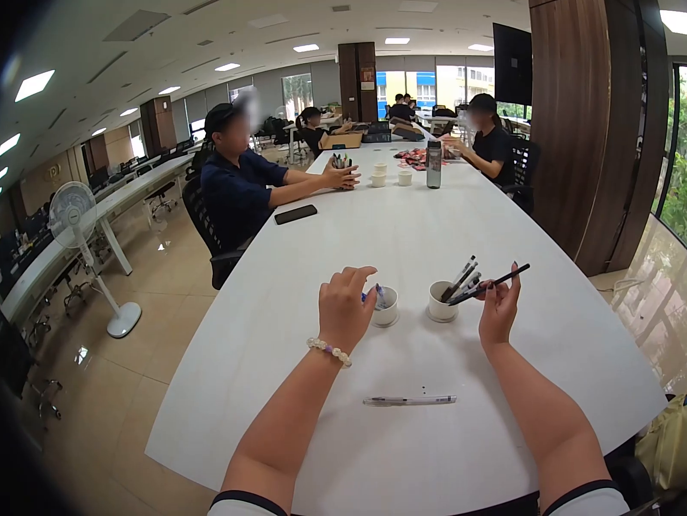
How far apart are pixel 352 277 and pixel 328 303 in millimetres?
50

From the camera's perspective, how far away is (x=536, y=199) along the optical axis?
4.587 ft

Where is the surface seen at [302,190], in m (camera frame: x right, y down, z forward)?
(-0.178, -0.282, 1.089)

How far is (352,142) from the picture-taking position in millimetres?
1856

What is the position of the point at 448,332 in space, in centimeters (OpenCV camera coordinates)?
(19.7, 14.5, 46.5)

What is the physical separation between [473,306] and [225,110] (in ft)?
3.558

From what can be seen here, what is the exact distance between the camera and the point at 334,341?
34.4 cm

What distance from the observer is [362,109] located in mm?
4912

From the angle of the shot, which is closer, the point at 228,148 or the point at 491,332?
the point at 491,332

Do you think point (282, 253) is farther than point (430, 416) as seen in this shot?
Yes

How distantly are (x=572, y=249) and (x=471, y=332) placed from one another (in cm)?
143.6

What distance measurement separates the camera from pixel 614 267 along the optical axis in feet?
3.773

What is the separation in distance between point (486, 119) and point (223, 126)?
1459 mm

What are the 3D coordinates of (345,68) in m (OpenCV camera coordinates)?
(-0.080, -3.697, 4.233)

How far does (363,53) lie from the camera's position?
12.395ft

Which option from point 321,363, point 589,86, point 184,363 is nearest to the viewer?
point 321,363

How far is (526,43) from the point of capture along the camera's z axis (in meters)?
1.284

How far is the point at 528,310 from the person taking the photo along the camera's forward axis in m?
0.418

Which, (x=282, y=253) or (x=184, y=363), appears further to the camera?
(x=282, y=253)

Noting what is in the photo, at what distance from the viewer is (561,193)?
119.0 centimetres

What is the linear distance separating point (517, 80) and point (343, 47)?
144.20 inches

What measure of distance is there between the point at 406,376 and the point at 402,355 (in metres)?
0.042

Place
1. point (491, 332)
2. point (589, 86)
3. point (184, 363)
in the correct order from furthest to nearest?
point (589, 86) → point (184, 363) → point (491, 332)
